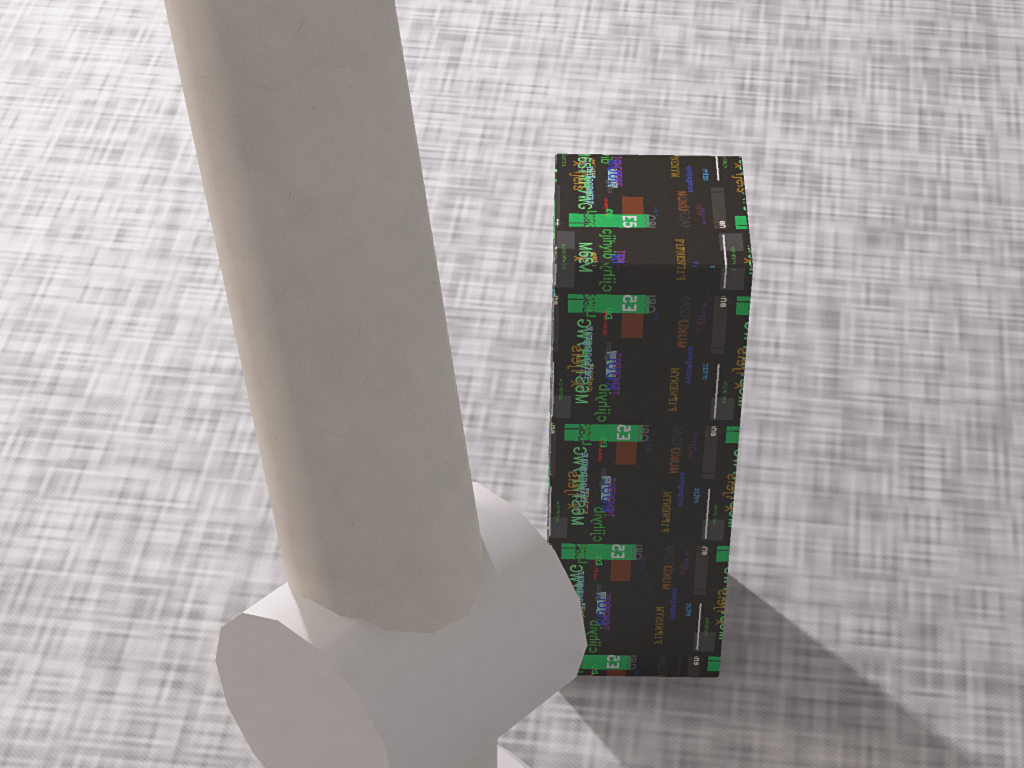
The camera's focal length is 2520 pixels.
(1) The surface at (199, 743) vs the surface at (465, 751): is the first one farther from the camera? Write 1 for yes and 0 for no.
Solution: 1
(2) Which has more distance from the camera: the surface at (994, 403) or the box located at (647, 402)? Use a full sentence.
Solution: In this photo, of the box located at (647, 402) and the surface at (994, 403), the more distant one is the surface at (994, 403).
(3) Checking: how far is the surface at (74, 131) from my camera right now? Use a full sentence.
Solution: From the lens, the surface at (74, 131) is about 136.2 cm away.
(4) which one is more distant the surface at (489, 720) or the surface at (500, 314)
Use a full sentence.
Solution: Depth comparison of the surface at (489, 720) and the surface at (500, 314): the farther is the surface at (500, 314).
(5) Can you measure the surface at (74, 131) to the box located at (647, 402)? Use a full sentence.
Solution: The distance from the surface at (74, 131) to the box located at (647, 402) is 52.2 cm.
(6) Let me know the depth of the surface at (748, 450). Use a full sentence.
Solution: By my estimate, the surface at (748, 450) is 115.9 cm from the camera.
